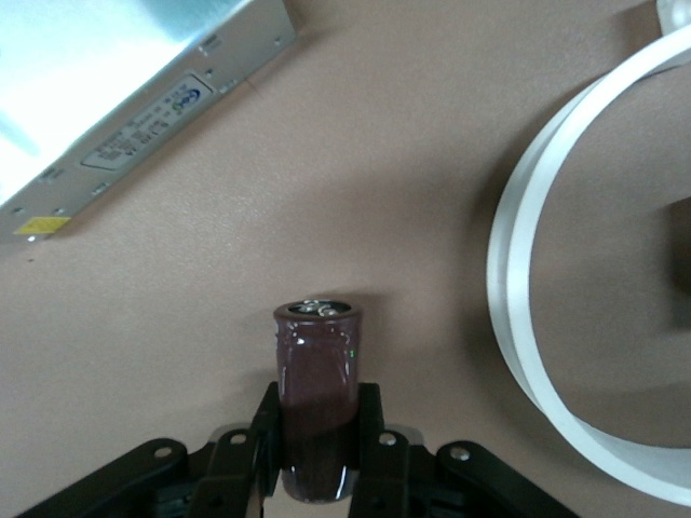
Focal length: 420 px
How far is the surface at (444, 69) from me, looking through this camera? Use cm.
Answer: 15.4 cm.
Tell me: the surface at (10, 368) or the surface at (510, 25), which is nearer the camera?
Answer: The surface at (510, 25).
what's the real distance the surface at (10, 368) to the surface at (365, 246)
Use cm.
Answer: 15.7 cm.
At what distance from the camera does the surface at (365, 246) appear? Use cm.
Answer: 16.2 cm.
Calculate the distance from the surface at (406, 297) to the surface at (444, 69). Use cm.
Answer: 8.6 cm.
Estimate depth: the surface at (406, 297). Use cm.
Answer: 16.4 cm.
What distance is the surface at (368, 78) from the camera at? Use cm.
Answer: 15.5 cm.
